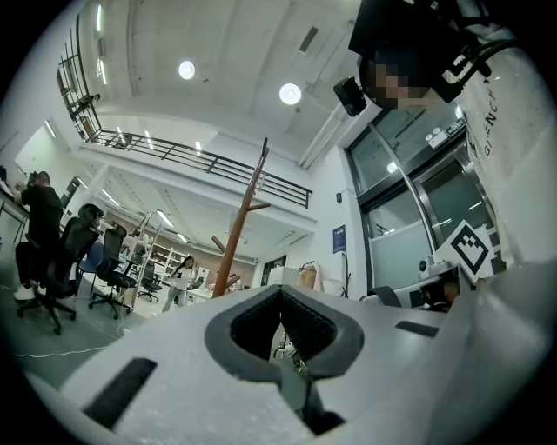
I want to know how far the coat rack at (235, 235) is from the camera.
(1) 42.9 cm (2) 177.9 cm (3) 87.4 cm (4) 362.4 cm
(1) 42.9 cm
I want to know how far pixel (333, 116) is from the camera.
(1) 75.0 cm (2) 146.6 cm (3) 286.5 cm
(3) 286.5 cm
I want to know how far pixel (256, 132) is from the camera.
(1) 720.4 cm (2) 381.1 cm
(2) 381.1 cm
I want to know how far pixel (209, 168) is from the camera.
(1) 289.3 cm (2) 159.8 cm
(1) 289.3 cm
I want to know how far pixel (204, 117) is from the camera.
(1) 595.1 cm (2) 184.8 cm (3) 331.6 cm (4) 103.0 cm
(3) 331.6 cm
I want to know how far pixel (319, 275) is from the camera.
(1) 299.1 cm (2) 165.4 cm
(2) 165.4 cm
